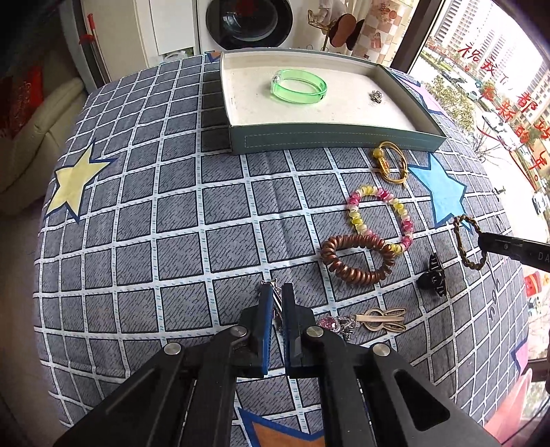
In this image, the depth of the spot at pixel column 235, row 185 is roughly 0.177 m.
The range from the camera to the spot at pixel column 194, row 154 is 0.186 m.
The spot at pixel column 448, row 193 has a depth from the camera of 0.209 m.
